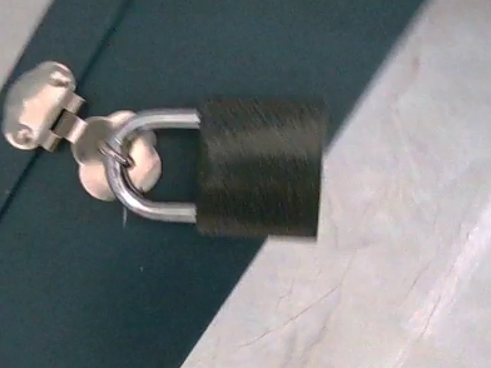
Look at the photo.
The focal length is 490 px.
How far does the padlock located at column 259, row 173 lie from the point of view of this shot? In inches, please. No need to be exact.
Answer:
4in
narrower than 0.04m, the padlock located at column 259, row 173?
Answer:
yes
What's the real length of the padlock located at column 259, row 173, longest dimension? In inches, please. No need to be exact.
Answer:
2in
